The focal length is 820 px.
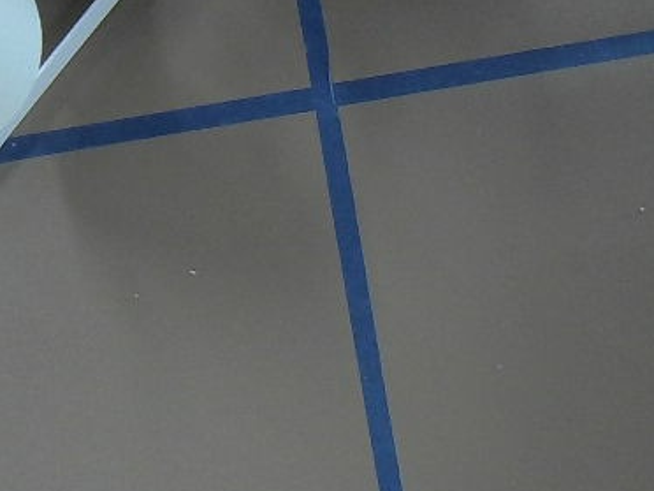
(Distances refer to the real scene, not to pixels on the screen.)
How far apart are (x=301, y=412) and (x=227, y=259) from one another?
0.073 meters

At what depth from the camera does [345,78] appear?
1.165ft

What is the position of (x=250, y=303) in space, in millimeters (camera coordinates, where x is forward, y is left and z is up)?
(351, 33, -25)

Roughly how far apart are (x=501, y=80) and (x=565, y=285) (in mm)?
92

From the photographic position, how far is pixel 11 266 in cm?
35.1

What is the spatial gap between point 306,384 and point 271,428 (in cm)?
2.4

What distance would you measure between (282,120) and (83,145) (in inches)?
3.34

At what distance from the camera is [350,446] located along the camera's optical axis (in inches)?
13.71

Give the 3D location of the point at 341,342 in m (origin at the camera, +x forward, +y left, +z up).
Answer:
(0.350, -0.006, -0.042)

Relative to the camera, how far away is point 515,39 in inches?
14.00

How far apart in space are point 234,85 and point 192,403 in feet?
0.450

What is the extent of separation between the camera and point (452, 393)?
1.146ft

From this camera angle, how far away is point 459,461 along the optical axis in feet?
1.142

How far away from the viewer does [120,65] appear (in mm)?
355

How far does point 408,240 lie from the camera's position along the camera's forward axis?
352 mm

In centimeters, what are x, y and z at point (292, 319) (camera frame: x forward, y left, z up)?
(35.1, 1.5, -3.2)

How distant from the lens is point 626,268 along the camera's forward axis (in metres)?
0.352

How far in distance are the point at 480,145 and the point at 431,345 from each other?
88mm
